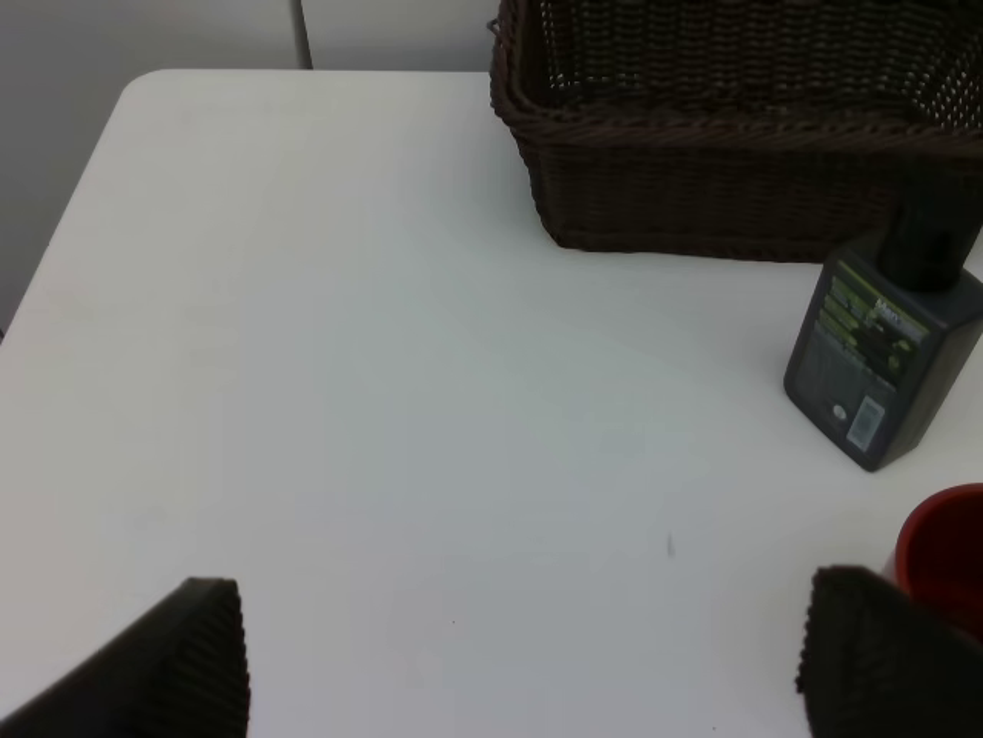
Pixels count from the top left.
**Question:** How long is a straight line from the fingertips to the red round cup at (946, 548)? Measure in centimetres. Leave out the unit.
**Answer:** 30.3

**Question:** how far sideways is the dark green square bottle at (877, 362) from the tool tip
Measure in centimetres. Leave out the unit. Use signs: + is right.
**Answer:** +16.5

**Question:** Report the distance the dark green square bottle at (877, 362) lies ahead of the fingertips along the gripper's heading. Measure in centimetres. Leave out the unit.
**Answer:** 28.1

